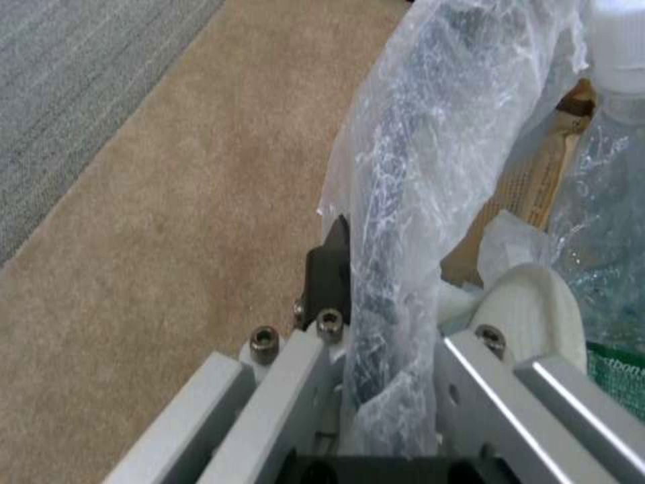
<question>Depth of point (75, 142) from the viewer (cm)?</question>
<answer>about 50.0 centimetres</answer>
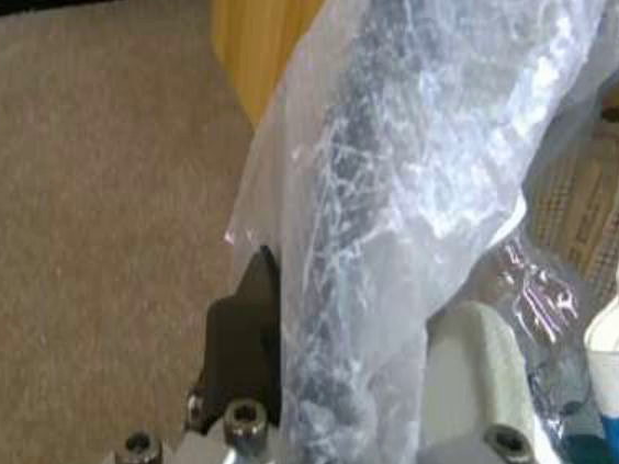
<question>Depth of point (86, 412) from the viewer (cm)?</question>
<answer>about 38.4 centimetres</answer>
